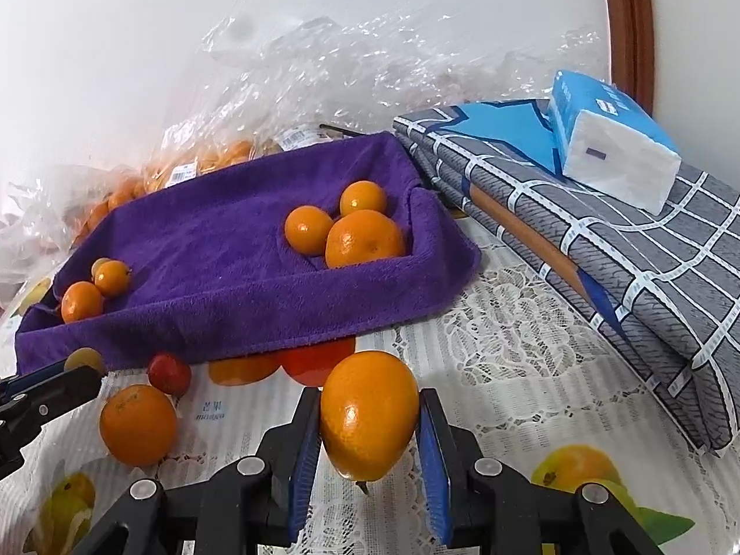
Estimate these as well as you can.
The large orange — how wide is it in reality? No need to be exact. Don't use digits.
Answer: Three centimetres.
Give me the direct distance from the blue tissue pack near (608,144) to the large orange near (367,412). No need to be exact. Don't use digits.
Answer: Twenty-three centimetres.
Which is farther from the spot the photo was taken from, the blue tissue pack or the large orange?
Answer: The blue tissue pack.
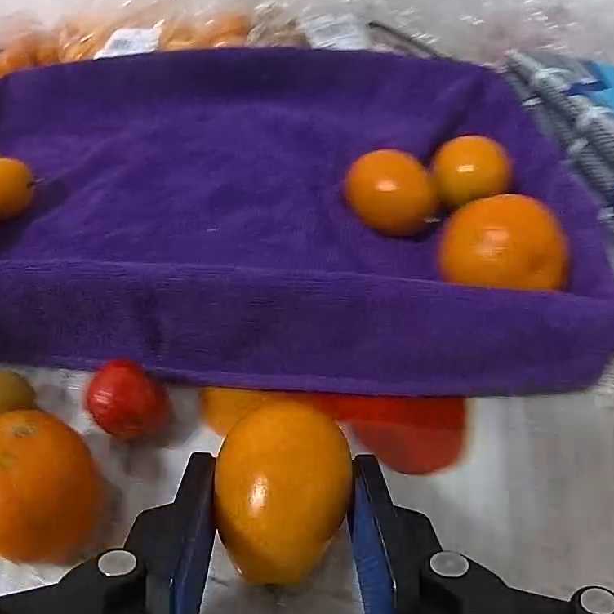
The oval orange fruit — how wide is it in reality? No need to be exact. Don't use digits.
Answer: Three centimetres.
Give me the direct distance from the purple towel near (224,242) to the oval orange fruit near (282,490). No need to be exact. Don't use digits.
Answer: Twelve centimetres.
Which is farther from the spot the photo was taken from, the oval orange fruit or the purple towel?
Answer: The purple towel.
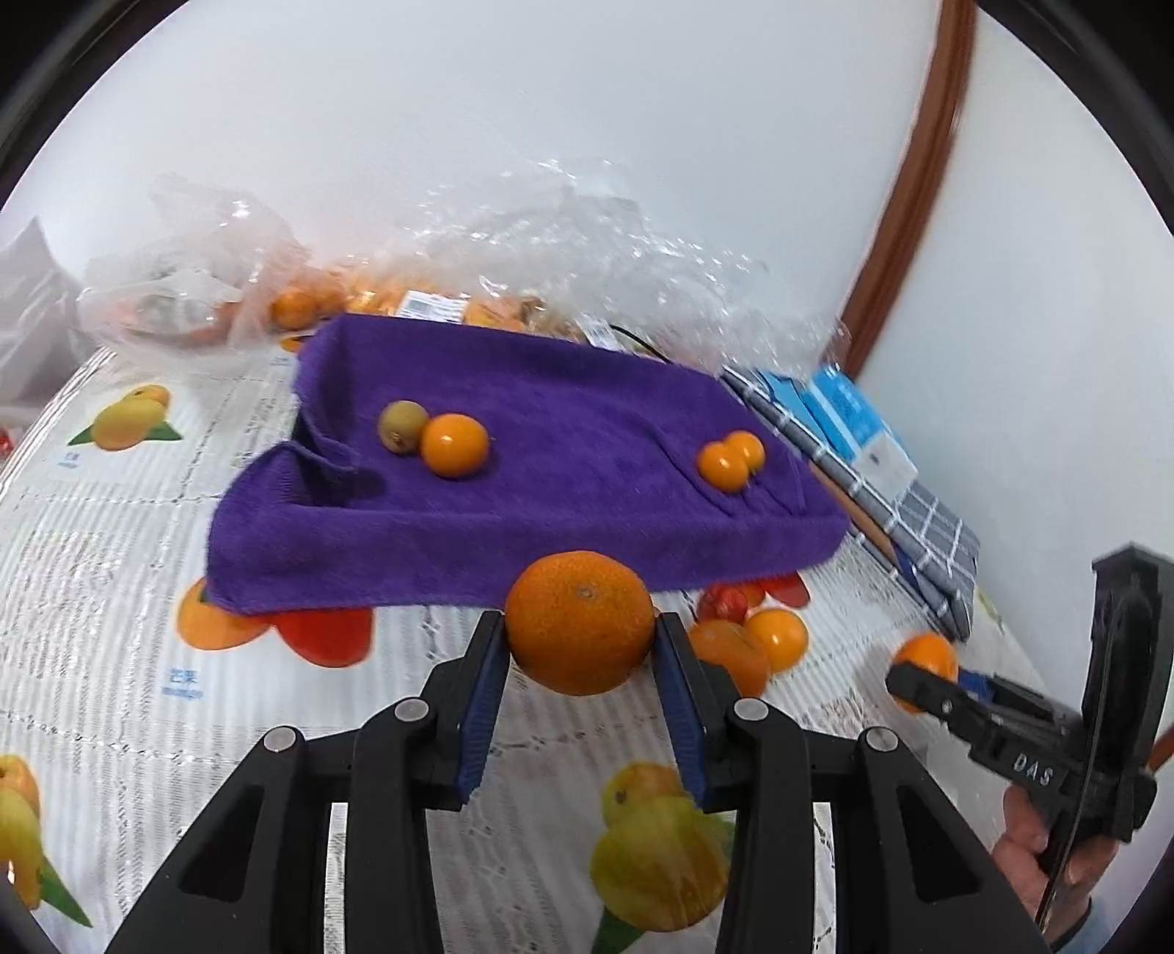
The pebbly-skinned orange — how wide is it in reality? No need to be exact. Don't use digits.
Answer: Four centimetres.
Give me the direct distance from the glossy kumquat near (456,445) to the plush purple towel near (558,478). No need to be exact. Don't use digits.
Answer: Seven centimetres.
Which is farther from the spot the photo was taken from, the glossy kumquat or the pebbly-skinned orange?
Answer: The glossy kumquat.
